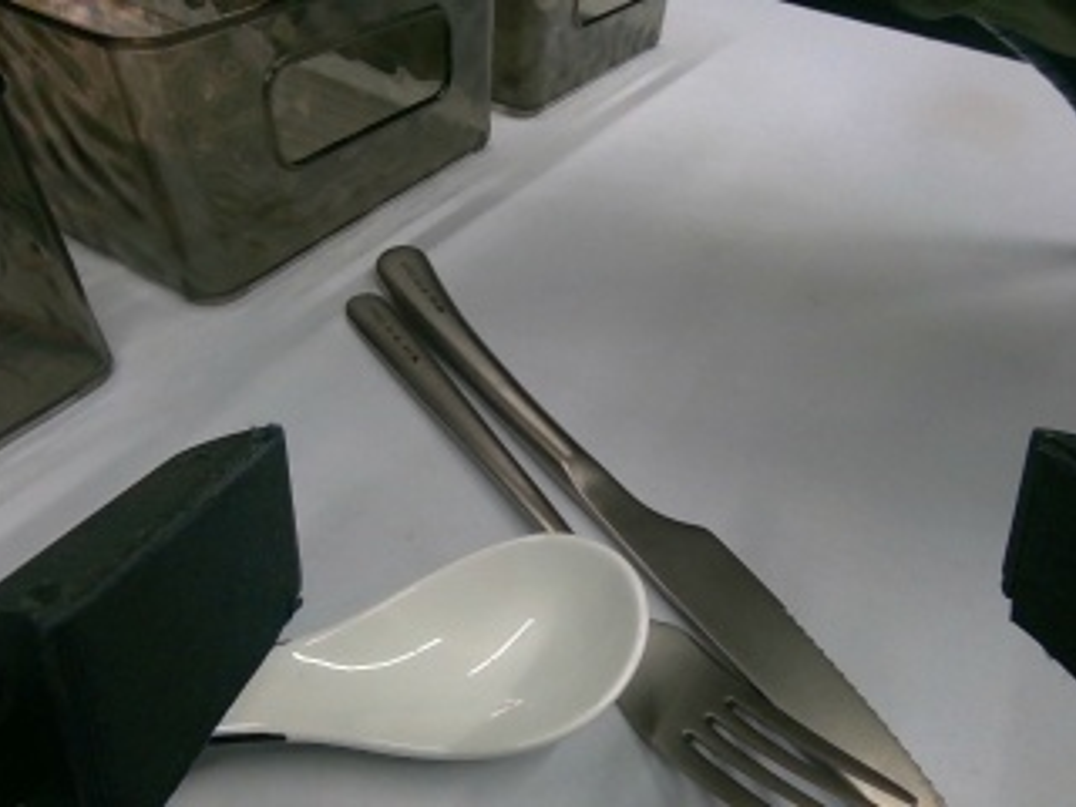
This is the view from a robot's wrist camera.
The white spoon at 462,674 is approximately 36 mm in width.
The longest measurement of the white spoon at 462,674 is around 65 mm.
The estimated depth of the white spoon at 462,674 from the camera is 140 mm.
